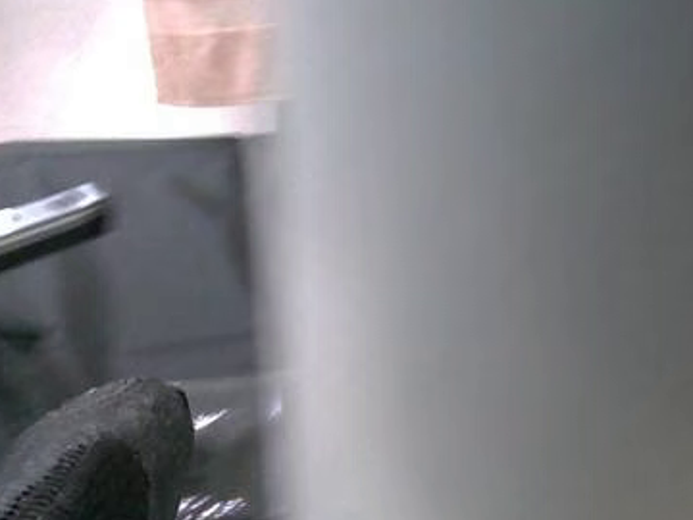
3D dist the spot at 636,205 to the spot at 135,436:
59 mm
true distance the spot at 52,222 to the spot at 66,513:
123 mm
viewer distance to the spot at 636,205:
41 mm
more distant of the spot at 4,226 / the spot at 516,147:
The spot at 4,226
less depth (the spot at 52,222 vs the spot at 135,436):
The spot at 135,436
